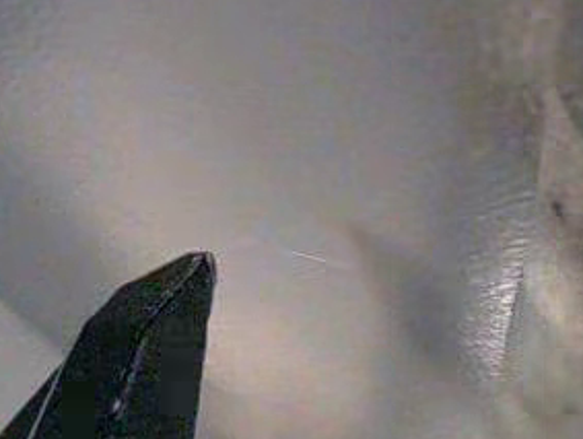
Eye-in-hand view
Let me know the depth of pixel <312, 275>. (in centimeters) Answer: 17.1 cm
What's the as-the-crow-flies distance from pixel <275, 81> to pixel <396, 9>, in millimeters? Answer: 27 mm
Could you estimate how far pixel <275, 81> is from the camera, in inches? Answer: 4.5 in
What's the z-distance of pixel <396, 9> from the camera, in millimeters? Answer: 92 mm
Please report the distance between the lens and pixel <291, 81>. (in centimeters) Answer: 11.3 cm
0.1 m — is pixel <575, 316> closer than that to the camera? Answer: yes
